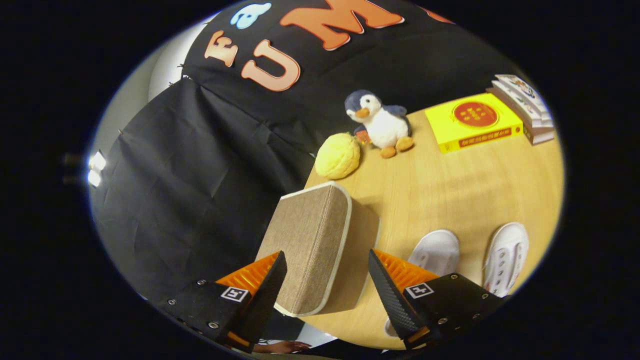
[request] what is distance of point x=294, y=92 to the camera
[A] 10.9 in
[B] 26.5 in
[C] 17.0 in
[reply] [B]
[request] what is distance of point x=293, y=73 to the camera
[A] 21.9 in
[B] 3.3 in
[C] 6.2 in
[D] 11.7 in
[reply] [A]
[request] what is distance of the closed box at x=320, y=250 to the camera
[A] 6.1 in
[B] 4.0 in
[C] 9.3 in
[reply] [C]
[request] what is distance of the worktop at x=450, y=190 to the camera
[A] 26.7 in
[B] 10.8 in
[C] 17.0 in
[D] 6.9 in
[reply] [B]
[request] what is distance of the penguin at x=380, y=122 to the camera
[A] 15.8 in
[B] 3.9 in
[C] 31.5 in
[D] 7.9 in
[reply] [A]
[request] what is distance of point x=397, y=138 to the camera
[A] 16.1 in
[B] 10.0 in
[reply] [A]
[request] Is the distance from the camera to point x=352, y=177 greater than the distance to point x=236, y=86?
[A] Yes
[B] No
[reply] [B]
